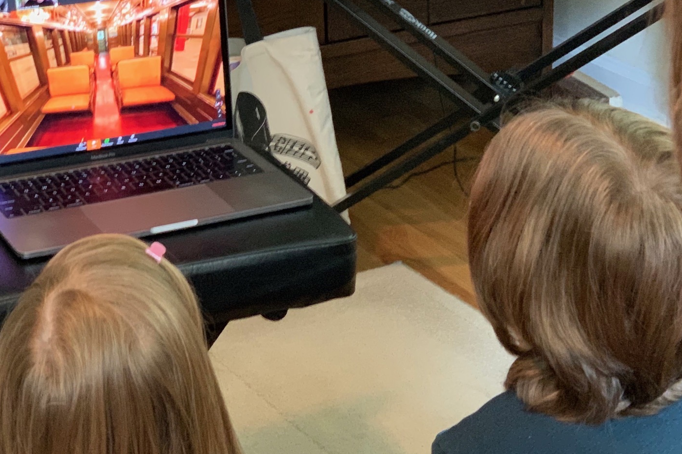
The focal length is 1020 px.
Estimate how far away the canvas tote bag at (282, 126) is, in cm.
207.0
